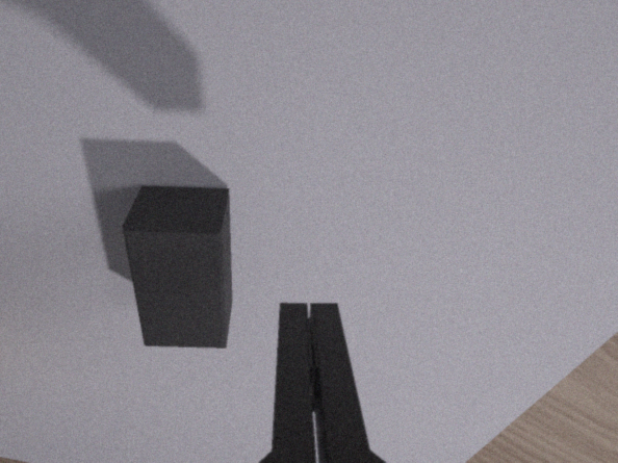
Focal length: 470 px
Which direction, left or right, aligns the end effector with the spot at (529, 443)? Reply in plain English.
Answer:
To line up with the spot at (529, 443), the gripper must shift right.
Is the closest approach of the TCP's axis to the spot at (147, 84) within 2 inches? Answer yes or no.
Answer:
no
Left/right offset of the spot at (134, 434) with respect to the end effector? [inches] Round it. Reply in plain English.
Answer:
Seen from the wrist camera, the spot at (134, 434) is offset from the fingertips by 4 inches to the left.
